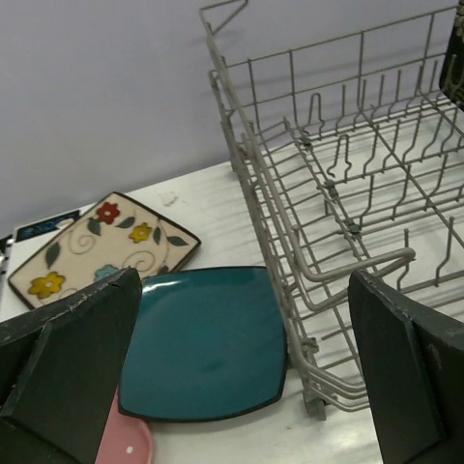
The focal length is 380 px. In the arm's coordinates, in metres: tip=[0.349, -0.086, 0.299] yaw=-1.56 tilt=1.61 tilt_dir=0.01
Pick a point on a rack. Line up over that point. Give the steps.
Rack: at (364, 171)
Where the gripper would land: (291, 447)
Error right in the image ≈ 0.128 m
Error up in the image ≈ 0.348 m
Image right, in the arm's axes = (cos(yaw), sin(yaw)) = (cos(-1.56), sin(-1.56)) = (0.011, -1.000)
Image up, in the arm's axes = (-sin(yaw), cos(yaw)) = (1.000, 0.011)
Move = error right × image right + error up × image up = 0.128 × (0.011, -1.000) + 0.348 × (1.000, 0.011) = (0.349, -0.124) m
Target = tip + move = (0.349, -0.086) + (0.349, -0.124) = (0.698, -0.210) m
Length of the move = √(0.349² + (-0.124)²) = 0.370 m
Lined up before moving (within 0.02 m)? 0.370 ≥ 0.02, so no
